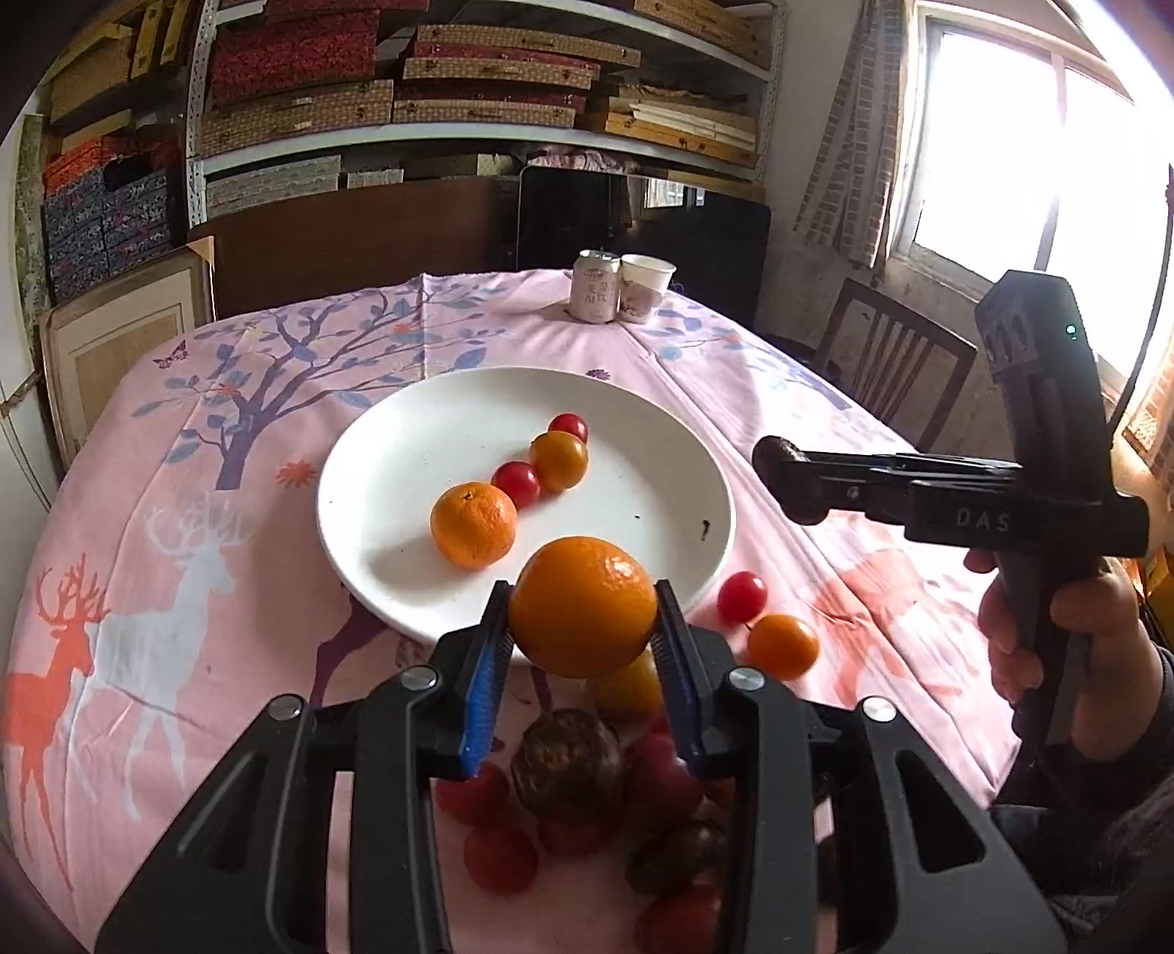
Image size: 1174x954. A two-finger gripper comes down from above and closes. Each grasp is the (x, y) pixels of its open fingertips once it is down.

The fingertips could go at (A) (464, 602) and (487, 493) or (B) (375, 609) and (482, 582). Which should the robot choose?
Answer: A

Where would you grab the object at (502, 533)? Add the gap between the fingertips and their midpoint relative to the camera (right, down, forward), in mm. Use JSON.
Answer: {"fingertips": [[426, 554], [525, 531]], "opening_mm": 58, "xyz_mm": [-58, 33, 245]}

